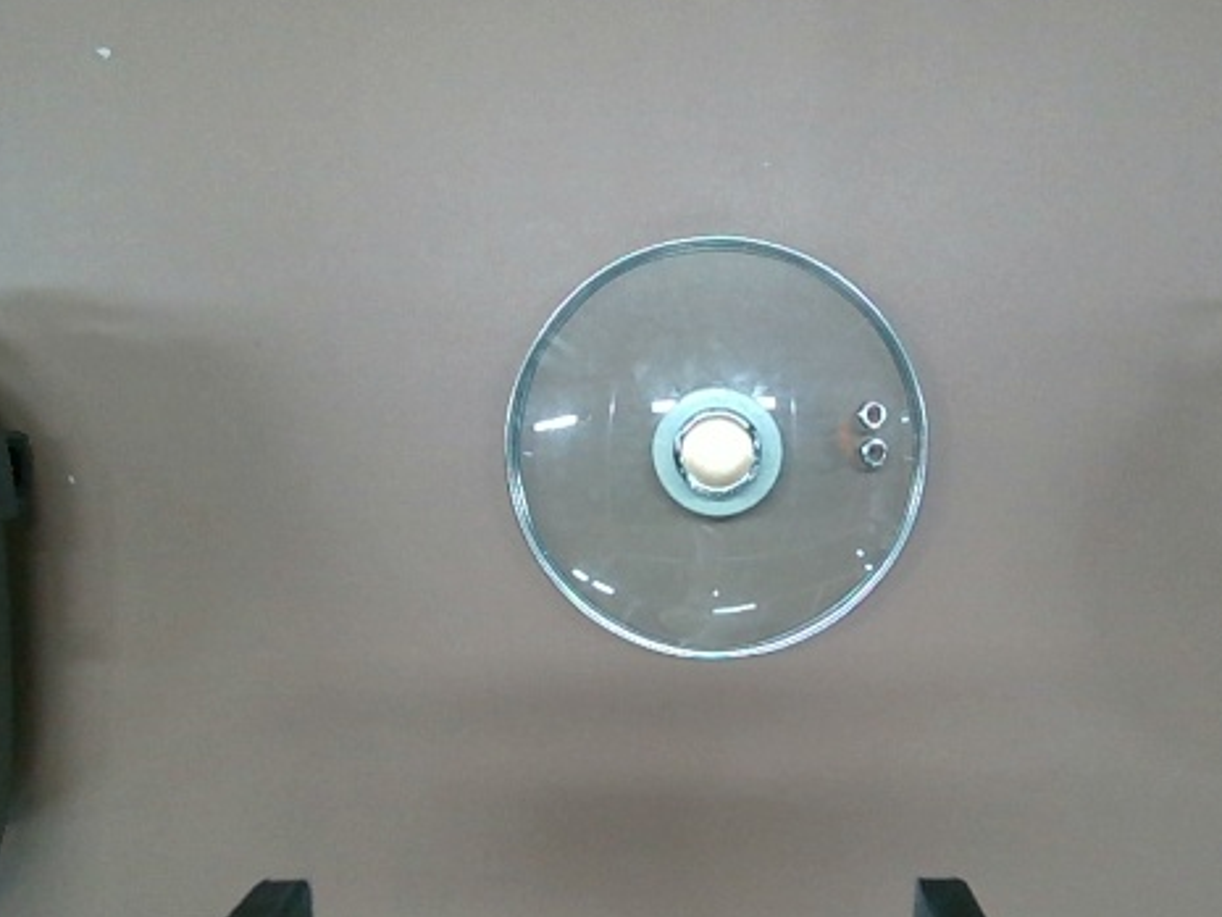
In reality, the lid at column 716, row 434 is 24 cm wide.
